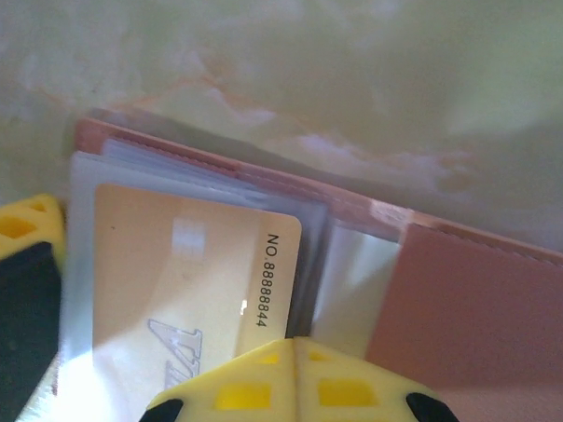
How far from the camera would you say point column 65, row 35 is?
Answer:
Maybe 11.6 centimetres.
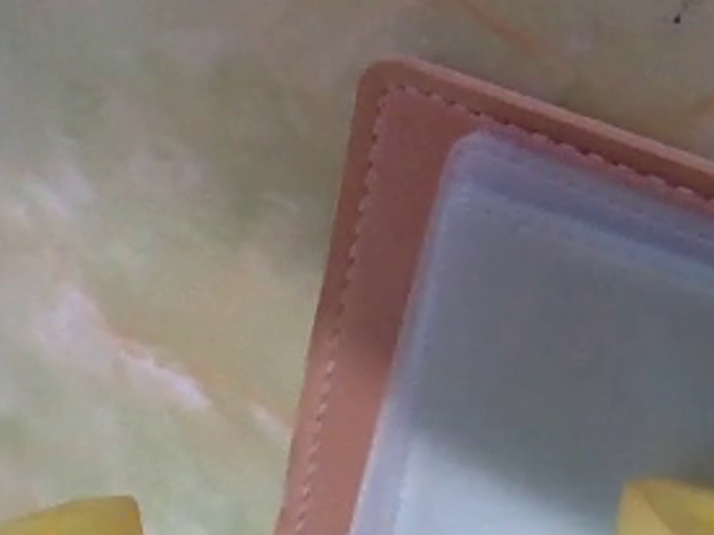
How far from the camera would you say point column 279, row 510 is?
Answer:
Maybe 14.2 centimetres.
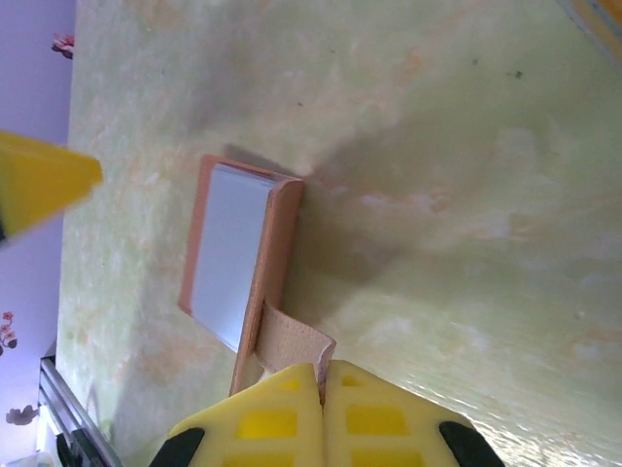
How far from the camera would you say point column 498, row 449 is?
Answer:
Maybe 12.6 centimetres.
